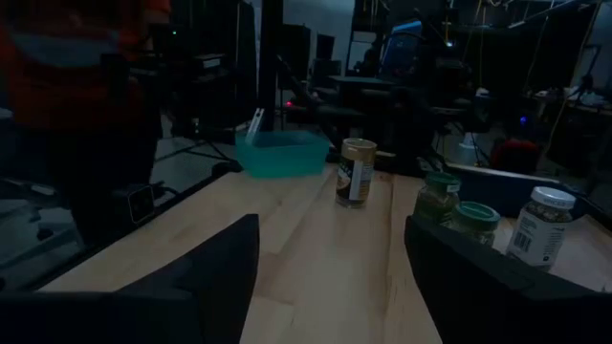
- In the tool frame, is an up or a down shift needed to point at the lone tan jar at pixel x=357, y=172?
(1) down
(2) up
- (1)
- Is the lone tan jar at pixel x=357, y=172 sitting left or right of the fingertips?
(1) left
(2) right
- (2)
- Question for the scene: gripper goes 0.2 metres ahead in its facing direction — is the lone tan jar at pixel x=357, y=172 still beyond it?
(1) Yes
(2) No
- (1)
